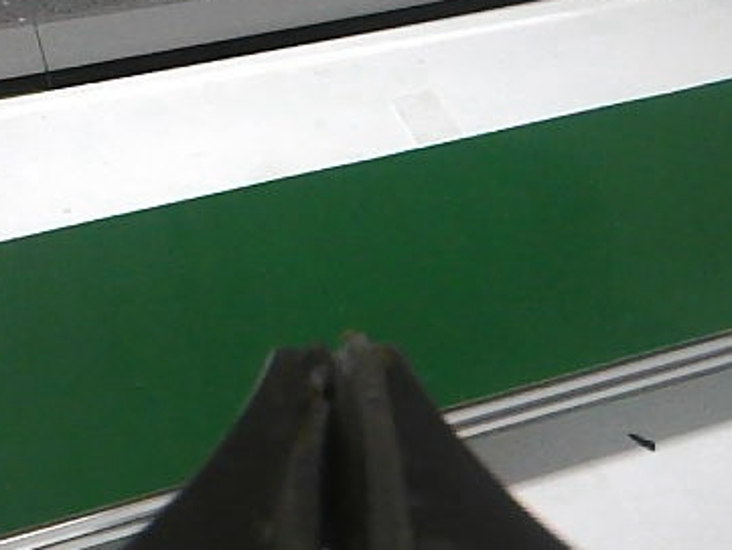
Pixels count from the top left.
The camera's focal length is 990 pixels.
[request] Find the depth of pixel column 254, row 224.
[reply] 46.3 centimeters from the camera.
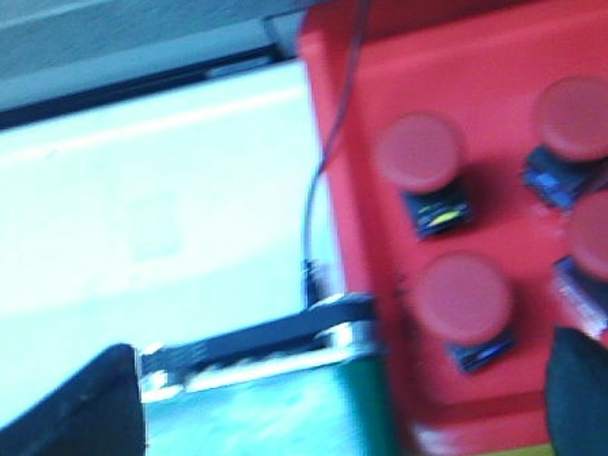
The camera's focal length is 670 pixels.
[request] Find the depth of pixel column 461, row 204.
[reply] 30.7 centimeters from the camera.
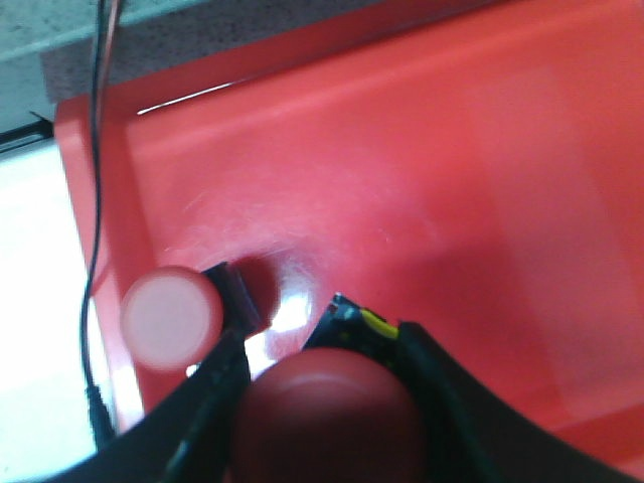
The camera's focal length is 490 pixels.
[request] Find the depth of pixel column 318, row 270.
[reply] 25.4 centimeters from the camera.
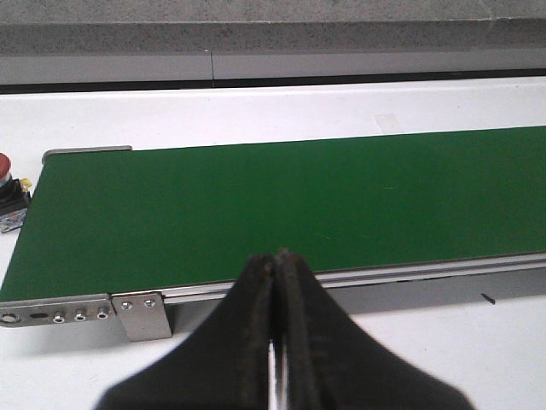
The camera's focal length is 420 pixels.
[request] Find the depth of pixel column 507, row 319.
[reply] 36.3 centimeters from the camera.
